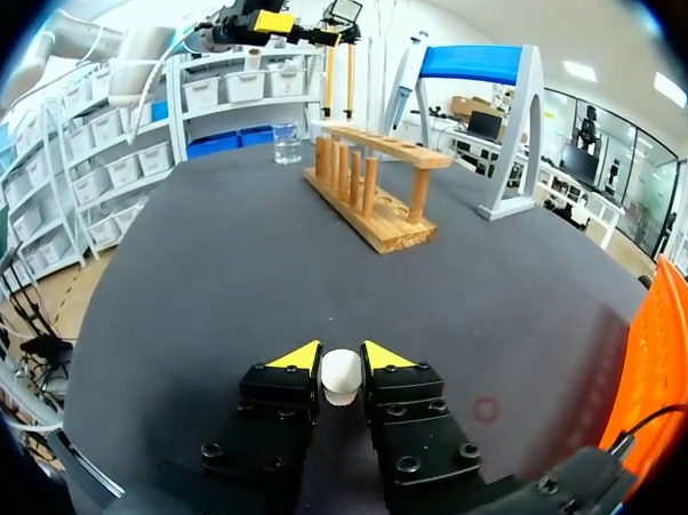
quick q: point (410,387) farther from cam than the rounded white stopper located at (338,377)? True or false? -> false
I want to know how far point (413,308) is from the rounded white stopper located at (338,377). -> 86 mm
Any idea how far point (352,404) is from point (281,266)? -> 128 mm
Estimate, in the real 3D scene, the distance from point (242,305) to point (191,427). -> 94 mm
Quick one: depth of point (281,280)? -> 183 mm
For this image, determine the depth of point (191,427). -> 85 mm
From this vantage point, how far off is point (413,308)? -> 160 mm
